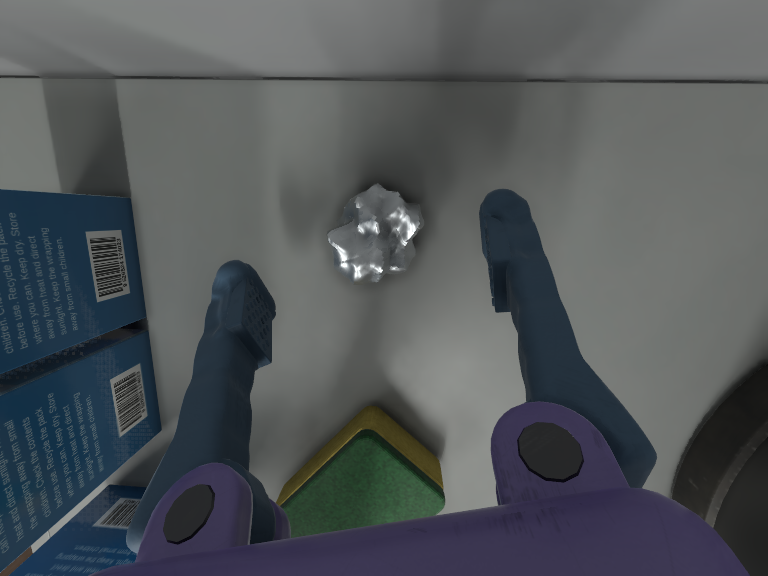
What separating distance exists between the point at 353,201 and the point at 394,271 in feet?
0.132

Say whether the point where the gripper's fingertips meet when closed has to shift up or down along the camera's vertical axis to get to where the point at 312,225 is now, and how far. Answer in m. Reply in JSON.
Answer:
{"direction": "up", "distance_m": 0.022}

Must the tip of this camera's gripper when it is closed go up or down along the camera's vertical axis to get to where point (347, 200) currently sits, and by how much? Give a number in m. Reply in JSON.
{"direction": "up", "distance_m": 0.035}

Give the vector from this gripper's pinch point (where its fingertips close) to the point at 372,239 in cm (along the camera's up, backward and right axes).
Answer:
(1.1, -2.4, 0.1)

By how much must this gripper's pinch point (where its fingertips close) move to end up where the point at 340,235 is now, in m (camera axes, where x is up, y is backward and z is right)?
(0.013, -0.025, -0.015)

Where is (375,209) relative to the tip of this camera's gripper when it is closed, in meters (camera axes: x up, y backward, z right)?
(0.025, -0.022, 0.002)

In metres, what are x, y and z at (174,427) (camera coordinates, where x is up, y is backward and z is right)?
(-0.094, -0.220, -0.141)

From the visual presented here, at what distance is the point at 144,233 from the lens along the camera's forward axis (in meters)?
0.192

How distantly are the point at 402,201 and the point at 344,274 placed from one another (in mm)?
47

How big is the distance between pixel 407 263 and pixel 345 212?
4.2 cm

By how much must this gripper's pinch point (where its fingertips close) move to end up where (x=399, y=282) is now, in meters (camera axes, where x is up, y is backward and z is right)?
(-0.010, -0.054, 0.015)

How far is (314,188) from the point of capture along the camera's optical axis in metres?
0.181

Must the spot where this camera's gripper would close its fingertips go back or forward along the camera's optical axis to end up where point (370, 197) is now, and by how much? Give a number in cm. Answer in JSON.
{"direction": "forward", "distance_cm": 2.5}

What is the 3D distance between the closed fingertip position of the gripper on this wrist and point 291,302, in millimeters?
81

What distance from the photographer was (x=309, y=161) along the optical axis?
0.583 ft

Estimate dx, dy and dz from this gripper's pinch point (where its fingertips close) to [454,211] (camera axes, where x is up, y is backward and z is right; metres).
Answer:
(0.029, -0.044, 0.045)

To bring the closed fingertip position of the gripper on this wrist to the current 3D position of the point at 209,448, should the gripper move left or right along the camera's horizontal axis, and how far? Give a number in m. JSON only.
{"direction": "left", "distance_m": 0.033}

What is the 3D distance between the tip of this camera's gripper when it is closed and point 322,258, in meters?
0.061

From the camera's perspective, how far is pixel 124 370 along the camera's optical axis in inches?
7.40

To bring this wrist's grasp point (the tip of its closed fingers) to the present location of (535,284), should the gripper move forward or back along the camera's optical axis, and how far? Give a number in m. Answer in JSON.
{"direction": "back", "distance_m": 0.050}
